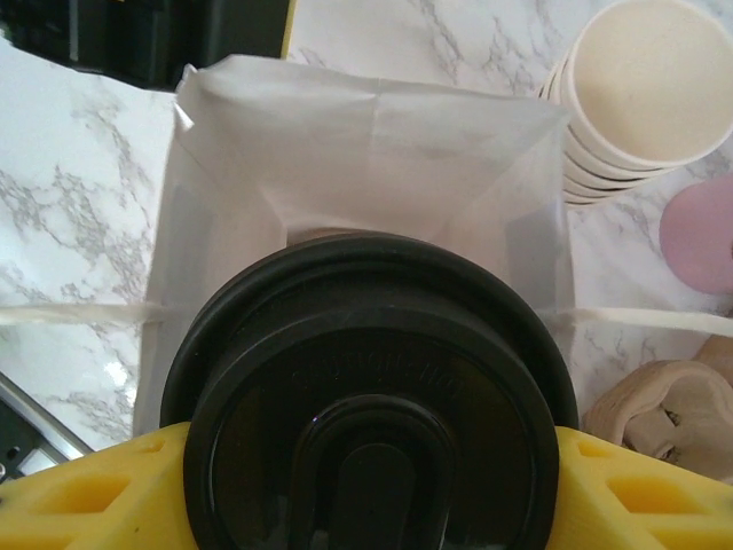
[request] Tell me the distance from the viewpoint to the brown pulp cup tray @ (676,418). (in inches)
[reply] 14.2 inches.
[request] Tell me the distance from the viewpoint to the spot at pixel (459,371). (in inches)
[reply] 3.0 inches.
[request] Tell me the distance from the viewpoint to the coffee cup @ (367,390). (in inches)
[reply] 3.0 inches.
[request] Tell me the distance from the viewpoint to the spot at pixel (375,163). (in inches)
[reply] 7.5 inches.
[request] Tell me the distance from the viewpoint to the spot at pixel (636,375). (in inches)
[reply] 13.7 inches.
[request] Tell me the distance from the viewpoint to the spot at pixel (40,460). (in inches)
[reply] 14.0 inches.
